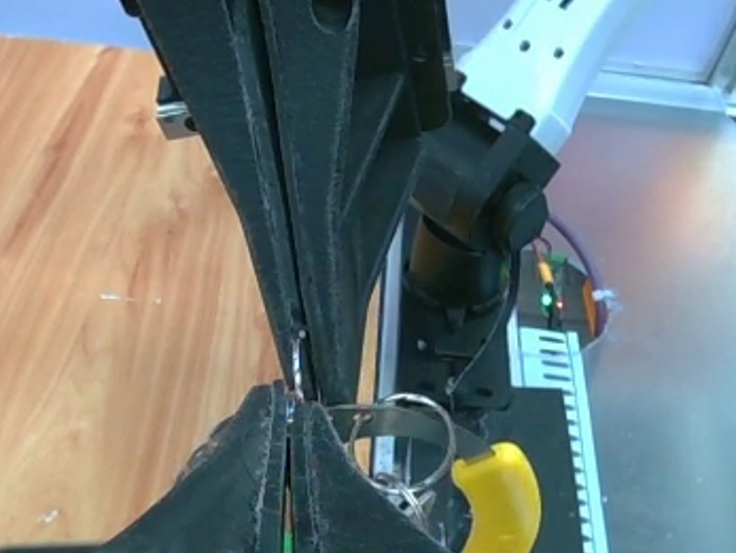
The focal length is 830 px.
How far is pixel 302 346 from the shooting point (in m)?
0.17

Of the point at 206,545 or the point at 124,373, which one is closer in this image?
the point at 206,545

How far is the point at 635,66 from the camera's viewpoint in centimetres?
78.1

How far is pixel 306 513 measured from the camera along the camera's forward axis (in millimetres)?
89

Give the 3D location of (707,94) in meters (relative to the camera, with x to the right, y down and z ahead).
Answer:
(0.304, -0.163, 0.780)

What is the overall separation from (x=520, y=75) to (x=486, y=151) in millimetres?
44

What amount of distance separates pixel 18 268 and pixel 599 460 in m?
0.39

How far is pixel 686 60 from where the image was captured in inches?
30.66

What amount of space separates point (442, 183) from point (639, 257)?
0.752 ft

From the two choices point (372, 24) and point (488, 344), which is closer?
point (372, 24)

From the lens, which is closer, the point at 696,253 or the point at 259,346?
the point at 259,346

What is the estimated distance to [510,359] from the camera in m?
0.54

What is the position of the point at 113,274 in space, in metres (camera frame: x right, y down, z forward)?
(-0.173, -0.001, 0.550)

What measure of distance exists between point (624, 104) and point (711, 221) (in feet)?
0.49

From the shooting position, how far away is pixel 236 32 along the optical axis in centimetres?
16.1

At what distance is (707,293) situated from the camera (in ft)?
2.00

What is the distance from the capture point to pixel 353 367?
0.17m
